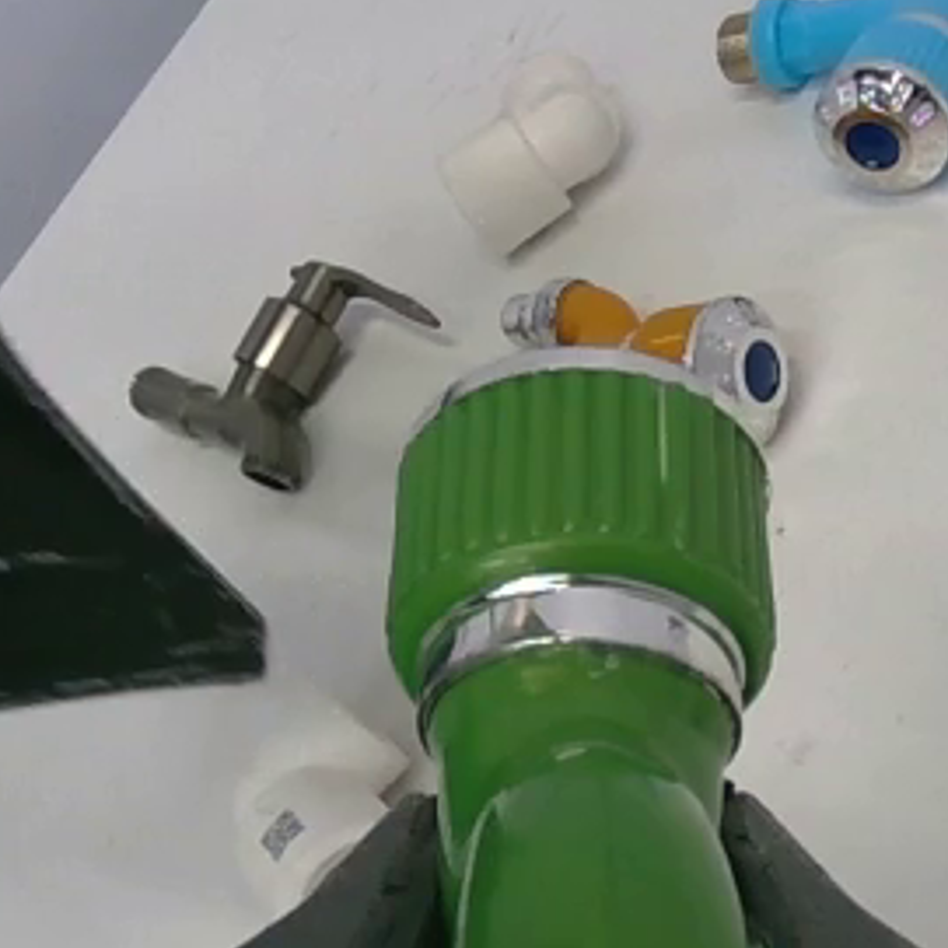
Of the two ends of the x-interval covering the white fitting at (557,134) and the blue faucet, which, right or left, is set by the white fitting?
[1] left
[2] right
[1]
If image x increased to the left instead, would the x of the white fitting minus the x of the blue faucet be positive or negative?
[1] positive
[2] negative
[1]
